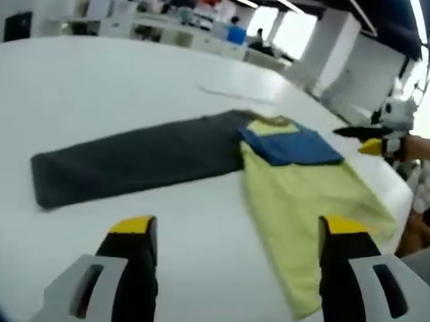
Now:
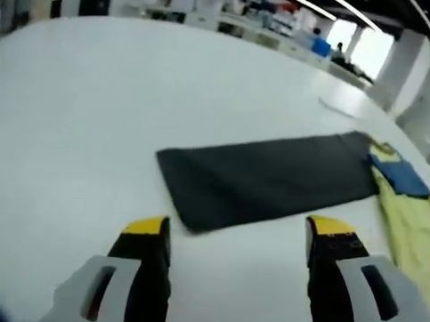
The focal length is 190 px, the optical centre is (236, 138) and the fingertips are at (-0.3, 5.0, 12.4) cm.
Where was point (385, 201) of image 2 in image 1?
[248, 175]
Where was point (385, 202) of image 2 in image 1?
[248, 176]
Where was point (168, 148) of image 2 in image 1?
[40, 153]
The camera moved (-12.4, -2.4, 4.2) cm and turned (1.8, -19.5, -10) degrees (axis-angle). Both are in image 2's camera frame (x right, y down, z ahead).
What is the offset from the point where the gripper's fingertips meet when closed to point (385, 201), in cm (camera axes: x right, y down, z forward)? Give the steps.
In image 1: (248, 175)
Lens distortion: too large to triangulate
Depth by eye ≈ 20.3 cm
Right of the camera ≈ 22.1 cm
Down from the camera ≈ 9.3 cm
Offset = (right, down, depth) - fingertips = (22.1, 9.3, 20.3) - (-0.3, 5.0, 12.4) = (22.4, 4.3, 7.9) cm
Would closing now pinch that exact spot? no
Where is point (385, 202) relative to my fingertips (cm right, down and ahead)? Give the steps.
In image 1: (248, 176)
Lens distortion: too large to triangulate
Depth by eye ≈ 20.2 cm
Right of the camera ≈ 22.1 cm
Down from the camera ≈ 9.4 cm
Offset = (right, down, depth) - fingertips = (22.1, 9.4, 20.2) - (-0.3, 5.0, 12.4) = (22.4, 4.4, 7.8) cm
Would closing now pinch that exact spot? no
